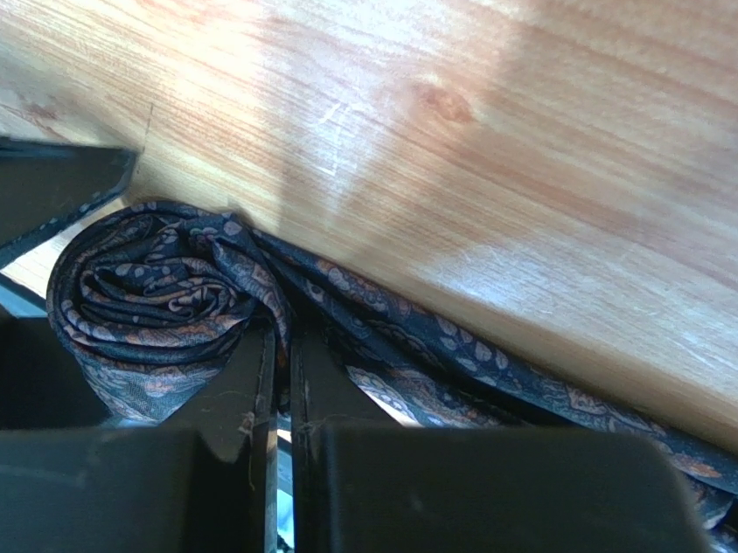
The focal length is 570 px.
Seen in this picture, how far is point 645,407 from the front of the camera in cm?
11.9

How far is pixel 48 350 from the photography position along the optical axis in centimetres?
19.4

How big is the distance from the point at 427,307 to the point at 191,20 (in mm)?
74

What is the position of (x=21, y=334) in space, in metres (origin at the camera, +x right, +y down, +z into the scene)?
(-0.131, 0.022, 0.197)

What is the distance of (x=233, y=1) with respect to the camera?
0.260 feet

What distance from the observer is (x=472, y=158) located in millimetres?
85

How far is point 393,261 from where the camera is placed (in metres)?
0.116

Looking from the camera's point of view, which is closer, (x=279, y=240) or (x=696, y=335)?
(x=696, y=335)

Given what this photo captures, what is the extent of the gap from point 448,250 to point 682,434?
0.194ft

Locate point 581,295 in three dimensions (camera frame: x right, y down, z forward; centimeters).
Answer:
(3.5, 0.3, 10.0)

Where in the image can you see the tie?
(157,300)

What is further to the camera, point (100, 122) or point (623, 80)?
point (100, 122)

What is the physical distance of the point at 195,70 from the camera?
3.72 inches

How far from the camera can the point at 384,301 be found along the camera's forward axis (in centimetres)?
12.5

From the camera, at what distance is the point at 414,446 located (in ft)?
0.112

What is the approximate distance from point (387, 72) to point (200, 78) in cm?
3.7

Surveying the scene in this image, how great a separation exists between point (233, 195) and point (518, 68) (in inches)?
2.82

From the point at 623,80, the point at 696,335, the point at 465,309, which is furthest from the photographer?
the point at 465,309
